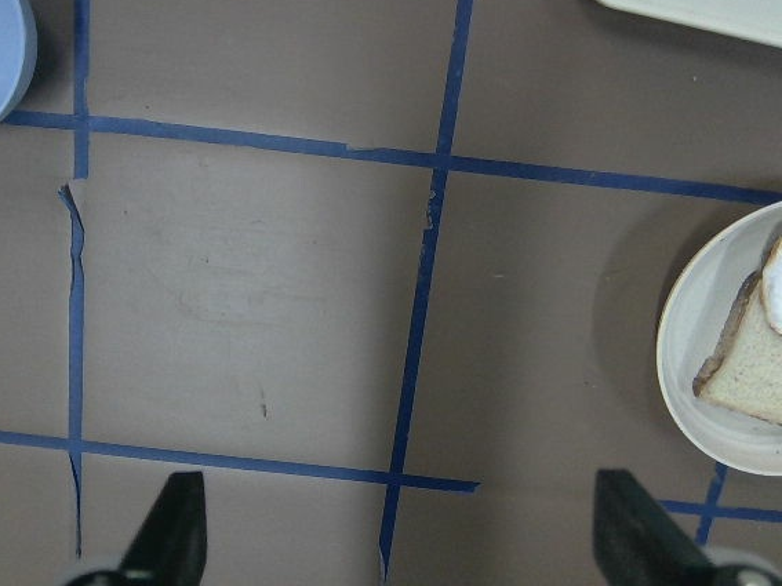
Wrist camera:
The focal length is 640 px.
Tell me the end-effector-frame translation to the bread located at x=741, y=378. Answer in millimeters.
right: 259, down: 57 and forward: 277

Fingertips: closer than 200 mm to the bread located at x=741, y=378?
No.

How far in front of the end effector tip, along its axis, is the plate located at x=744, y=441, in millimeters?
290

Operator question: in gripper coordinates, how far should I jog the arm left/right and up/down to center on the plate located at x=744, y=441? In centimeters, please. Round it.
right: 27 and down: 11

